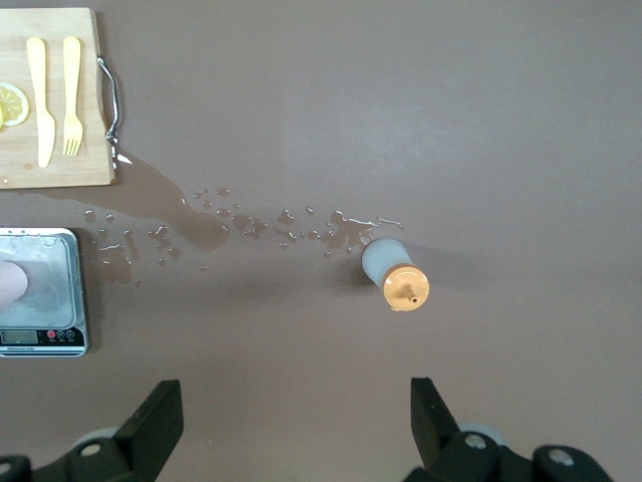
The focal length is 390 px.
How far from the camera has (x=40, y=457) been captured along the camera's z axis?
0.656m

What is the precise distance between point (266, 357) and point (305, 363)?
0.064m

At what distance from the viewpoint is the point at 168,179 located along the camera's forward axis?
0.579 meters

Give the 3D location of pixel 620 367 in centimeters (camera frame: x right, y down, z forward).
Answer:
(49.1, 20.5, 63.5)

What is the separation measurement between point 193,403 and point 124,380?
0.118 m

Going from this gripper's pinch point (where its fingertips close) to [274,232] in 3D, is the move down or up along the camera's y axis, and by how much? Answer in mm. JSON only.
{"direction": "up", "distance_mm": 75}

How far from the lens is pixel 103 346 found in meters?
0.623

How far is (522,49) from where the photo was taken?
55.0 cm

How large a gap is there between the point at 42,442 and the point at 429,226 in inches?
28.97

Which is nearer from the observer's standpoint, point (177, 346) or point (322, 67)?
point (322, 67)

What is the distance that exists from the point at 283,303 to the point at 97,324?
0.300 meters

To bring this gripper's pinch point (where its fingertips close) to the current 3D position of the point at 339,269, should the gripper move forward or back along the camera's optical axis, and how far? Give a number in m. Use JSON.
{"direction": "forward", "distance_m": 0.441}

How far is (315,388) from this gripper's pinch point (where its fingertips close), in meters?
0.508

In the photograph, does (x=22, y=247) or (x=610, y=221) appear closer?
(x=22, y=247)

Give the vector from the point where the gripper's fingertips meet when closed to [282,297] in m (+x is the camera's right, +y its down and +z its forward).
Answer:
(-0.054, 0.027, 0.448)

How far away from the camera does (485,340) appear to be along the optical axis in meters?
0.627

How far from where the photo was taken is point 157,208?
0.586m

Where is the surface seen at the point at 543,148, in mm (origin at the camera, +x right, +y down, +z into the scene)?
(327, -141, 574)

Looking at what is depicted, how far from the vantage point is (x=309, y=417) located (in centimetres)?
64.8

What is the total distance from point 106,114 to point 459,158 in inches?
20.46

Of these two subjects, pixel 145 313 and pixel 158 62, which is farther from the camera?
pixel 145 313

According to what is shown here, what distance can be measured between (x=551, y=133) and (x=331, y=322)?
43.8cm

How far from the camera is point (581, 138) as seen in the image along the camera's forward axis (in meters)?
0.571

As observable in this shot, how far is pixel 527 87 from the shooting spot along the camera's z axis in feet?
1.834

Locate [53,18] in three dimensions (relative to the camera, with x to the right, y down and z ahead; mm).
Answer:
(-368, -305, 525)
